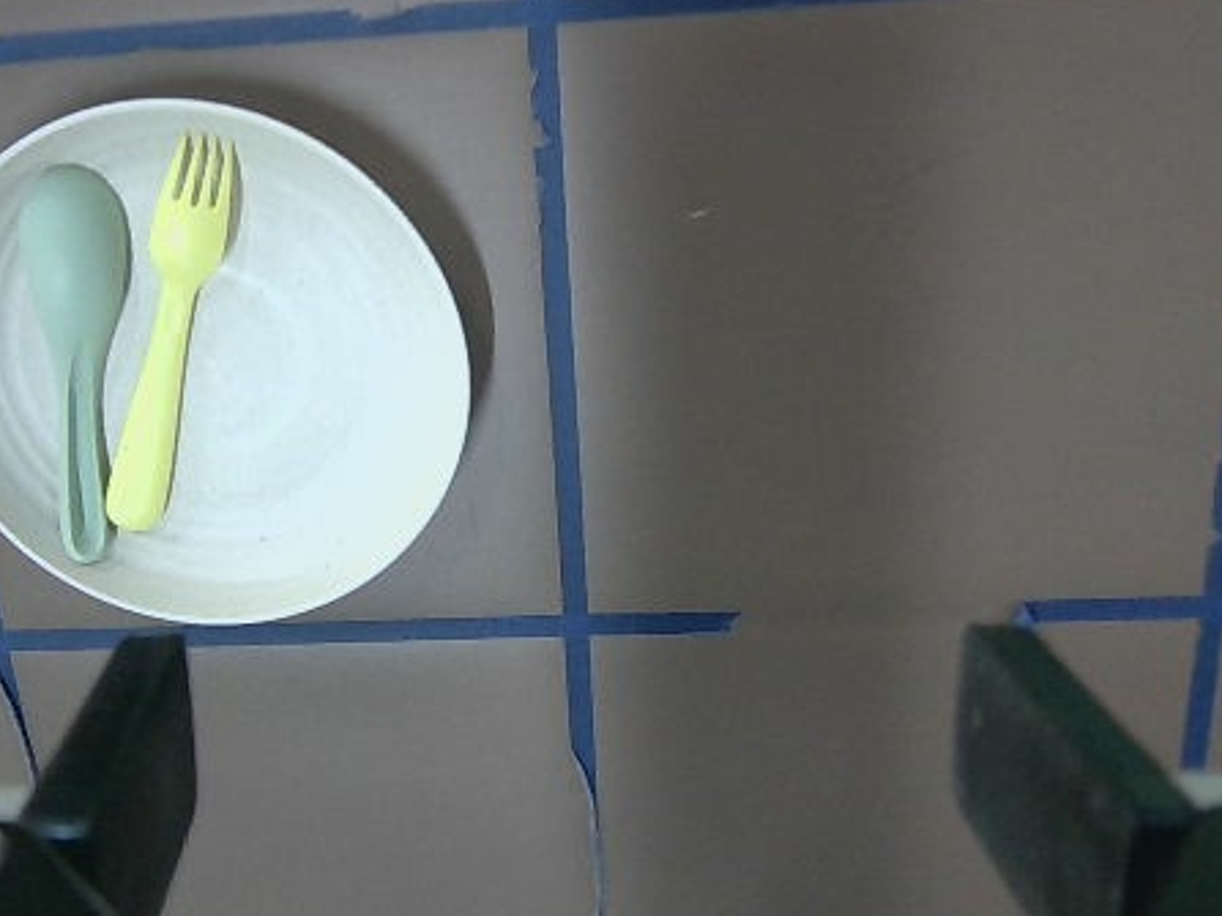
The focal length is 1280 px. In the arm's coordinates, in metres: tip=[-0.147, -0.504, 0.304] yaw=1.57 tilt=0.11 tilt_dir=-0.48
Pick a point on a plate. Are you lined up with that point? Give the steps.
Plate: pixel (310, 359)
Going straight down, the gripper lands at: (574, 200)
Gap right in the picture: about -0.098 m
Gap up in the picture: about -0.058 m
Picture right, in the arm's axes = (cos(yaw), sin(yaw)) = (cos(1.57), sin(1.57)) = (0.001, 1.000)
Picture up, in the arm's axes = (-sin(yaw), cos(yaw)) = (-1.000, 0.001)
Move = gap right * picture right + gap up * picture up = -0.098 * (0.001, 1.000) + (-0.058) * (-1.000, 0.001) = (0.058, -0.098) m
New position = tip + move = (-0.147, -0.504) + (0.058, -0.098) = (-0.089, -0.602) m
Length of the move = sqrt(0.058^2 + (-0.098)^2) = 0.114 m
Lined up (within 0.02 m)? 0.114 >= 0.02, so no
